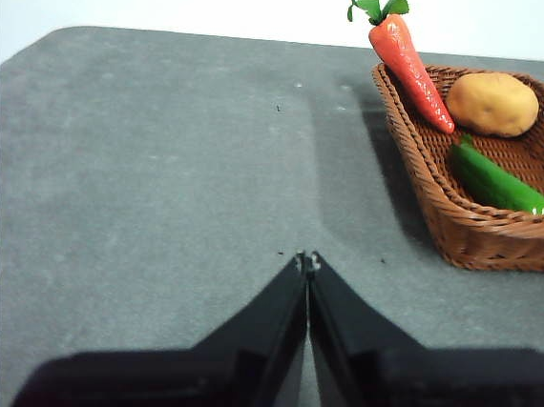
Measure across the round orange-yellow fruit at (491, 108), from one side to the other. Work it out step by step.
Real size ≈ 6.6 cm
Edge pixels: (488, 134), (496, 72)
Apparent size = √((496 − 488)² + (134 − 72)²) = 63 px
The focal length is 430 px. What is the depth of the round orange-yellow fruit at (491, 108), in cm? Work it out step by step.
Depth = focal length × real size ÷ apparent size = 430 × 6.6 ÷ 63 = 45.0 cm
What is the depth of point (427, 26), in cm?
74.7
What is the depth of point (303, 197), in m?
0.362
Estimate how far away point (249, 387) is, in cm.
6.2
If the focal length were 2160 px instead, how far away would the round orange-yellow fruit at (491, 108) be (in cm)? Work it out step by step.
Depth = focal length × real size ÷ apparent size = 2160 × 6.6 ÷ 63 = 226.3 cm
